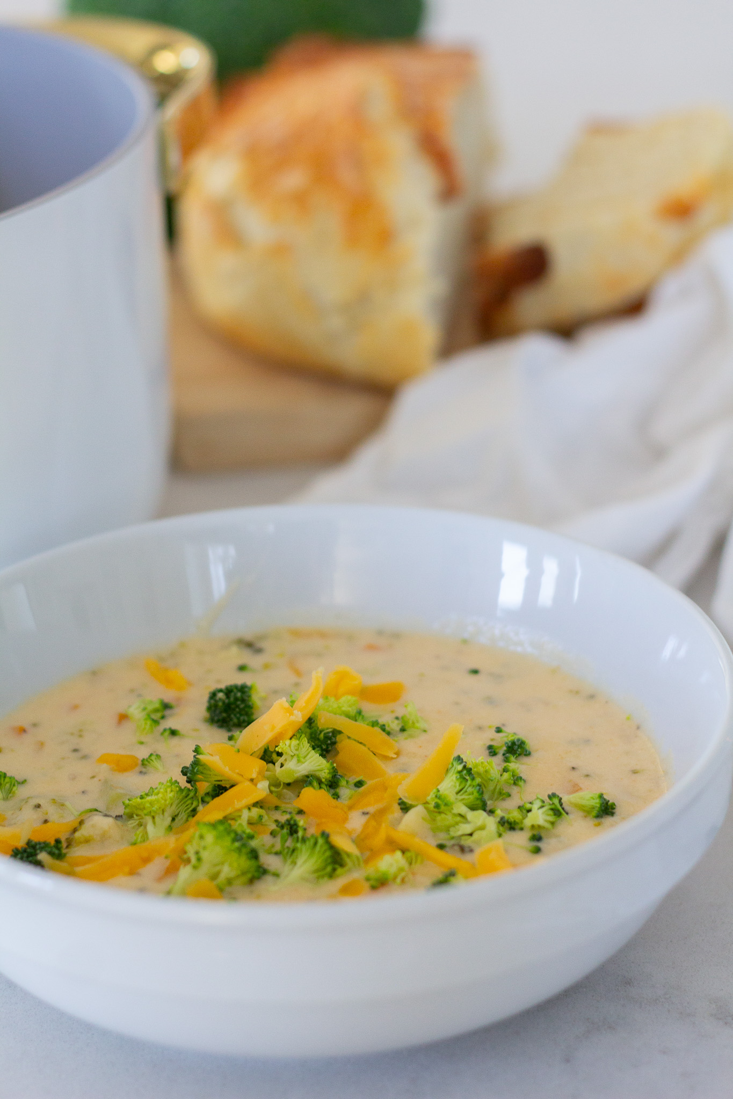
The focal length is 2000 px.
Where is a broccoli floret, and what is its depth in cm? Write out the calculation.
Location: (219, 857)
Edge pixels: (178, 872), (254, 848)
Size in pixels = √((254 - 178)² + (872 - 848)²) = 80 px
Physical size ≈ 1.7 cm
Distance from the camera = focal length × physical size / size in pixels = 2000 × 1.7 / 80 = 42.5 cm
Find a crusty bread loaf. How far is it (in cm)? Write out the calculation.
Location: (338, 208)
Edge pixels: (278, 359), (404, 46)
Size in pixels = √((404 - 278)² + (359 - 46)²) = 337 px
Physical size ≈ 13.2 cm
Distance from the camera = focal length × physical size / size in pixels = 2000 × 13.2 / 337 = 78.3 cm
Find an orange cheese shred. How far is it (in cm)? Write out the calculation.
Location: (124, 861)
Edge pixels: (77, 877), (174, 841)
Size in pixels = √((174 - 77)² + (877 - 841)²) = 103 px
Physical size ≈ 2.3 cm
Distance from the camera = focal length × physical size / size in pixels = 2000 × 2.3 / 103 = 44.7 cm
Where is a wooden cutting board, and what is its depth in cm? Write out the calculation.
Location: (265, 399)
Edge pixels: (173, 399), (471, 344)
Size in pixels = √((471 - 173)² + (399 - 344)²) = 303 px
Physical size ≈ 12.0 cm
Distance from the camera = focal length × physical size / size in pixels = 2000 × 12.0 / 303 = 79.2 cm
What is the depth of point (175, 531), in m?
0.561
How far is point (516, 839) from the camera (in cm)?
45.1
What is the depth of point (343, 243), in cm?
76.0
